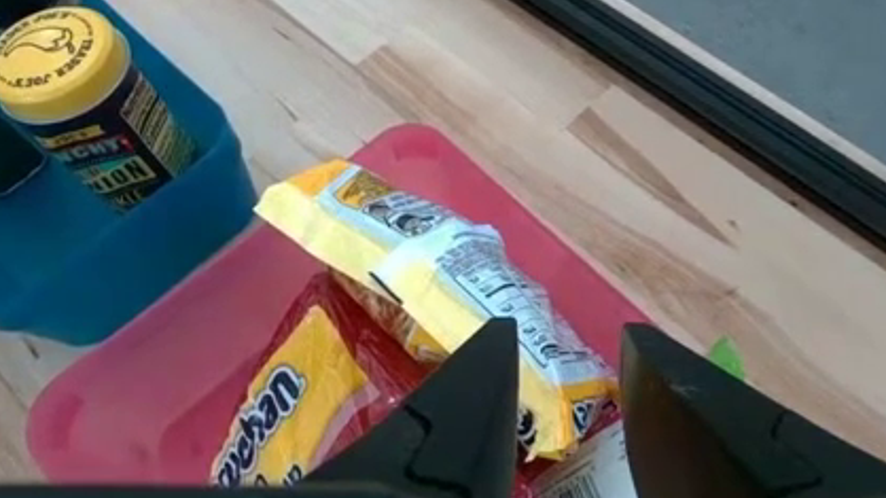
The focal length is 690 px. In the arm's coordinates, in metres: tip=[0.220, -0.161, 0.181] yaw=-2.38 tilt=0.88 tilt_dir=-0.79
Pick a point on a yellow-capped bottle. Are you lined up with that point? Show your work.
Yellow-capped bottle: pixel (62, 81)
Where the gripper would land if lowered vertically: (557, 461)
Offset right in the picture ≈ -0.174 m
Offset up in the picture ≈ 0.132 m
Picture right, in the arm's axes = (cos(yaw), sin(yaw)) = (cos(-2.38), sin(-2.38)) = (-0.724, -0.690)
Picture up, in the arm's axes = (-sin(yaw), cos(yaw)) = (0.690, -0.724)
Move = offset right · picture right + offset up · picture up = -0.174 · (-0.724, -0.690) + 0.132 · (0.690, -0.724) = (0.217, 0.024) m
Target = tip + move = (0.220, -0.161) + (0.217, 0.024) = (0.437, -0.137) m
Distance to move = √(0.217² + 0.024²) = 0.218 m
Lined up (within 0.02 m)? 0.218 ≥ 0.02, so no
